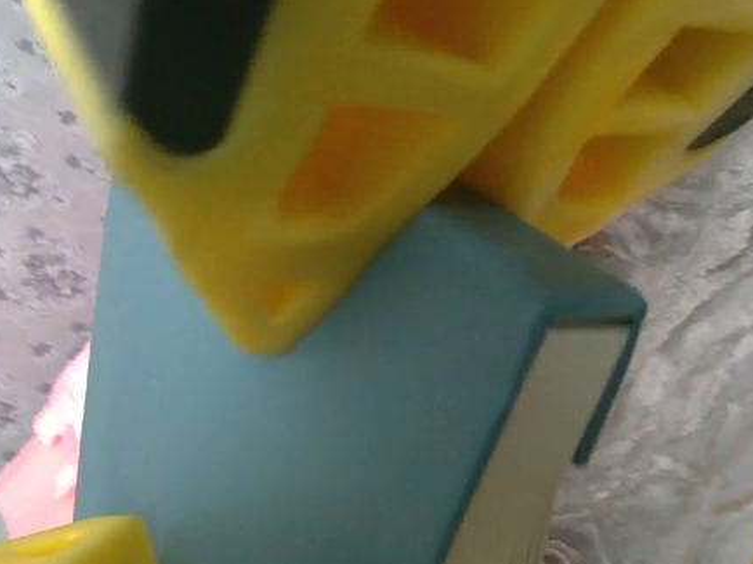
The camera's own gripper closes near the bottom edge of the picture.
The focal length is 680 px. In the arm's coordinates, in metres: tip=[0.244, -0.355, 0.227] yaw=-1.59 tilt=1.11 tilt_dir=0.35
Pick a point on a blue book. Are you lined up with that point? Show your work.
Blue book: pixel (342, 497)
Spot straight below the gripper: (451, 555)
Error right in the picture: about 0.010 m (measured parallel to the ground, though from here the point appears left of the landing spot)
Error up in the picture: about 0.000 m
Picture right, in the arm's axes = (cos(yaw), sin(yaw)) = (cos(-1.59), sin(-1.59)) = (-0.019, -1.000)
Picture up, in the arm's axes = (-sin(yaw), cos(yaw)) = (1.000, -0.019)
Move = error right * picture right + error up * picture up = 0.010 * (-0.019, -1.000) + 0.000 * (1.000, -0.019) = (0.000, -0.010) m
Goal = tip + move = (0.244, -0.355) + (0.000, -0.010) = (0.244, -0.365) m
Length of the move = sqrt(0.000^2 + (-0.010)^2) = 0.010 m
Lined up (within 0.02 m)? 0.010 < 0.02, so yes
